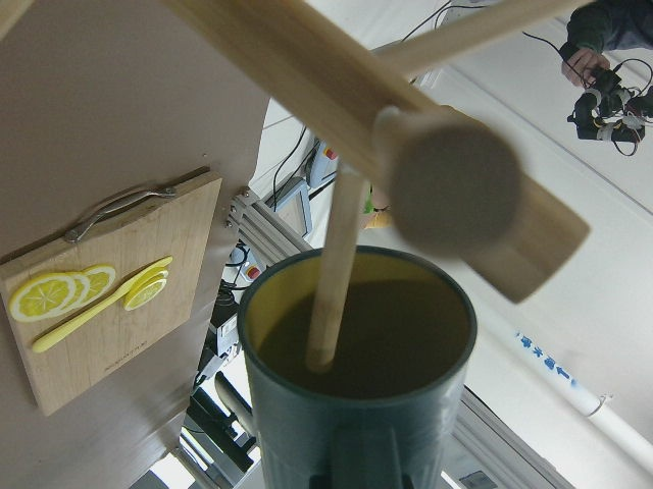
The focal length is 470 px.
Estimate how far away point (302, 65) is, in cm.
11.6
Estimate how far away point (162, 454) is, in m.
1.46
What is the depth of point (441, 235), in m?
0.10
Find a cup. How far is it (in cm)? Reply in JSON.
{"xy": [365, 425], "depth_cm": 12.1}
